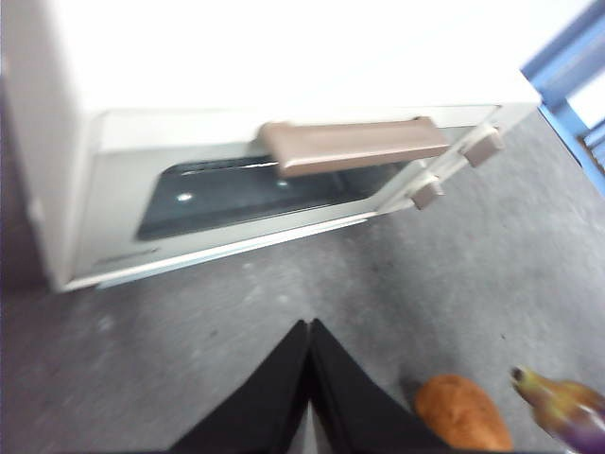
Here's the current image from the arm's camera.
The extra depth of the surface at [443, 159] over the surface at [325, 375] is 310 millimetres.
In terms of distance to the camera, between the surface at [253, 336] and the surface at [499, 261] the larger belongs to the surface at [499, 261].
Of the pair the surface at [232, 270] and the surface at [165, 347], the one farther out is the surface at [232, 270].
Looking through the camera, the surface at [463, 106] is about 307 millimetres away.
In the real scene, the surface at [165, 347] and the surface at [463, 106] are separated by 281 millimetres, point to point.
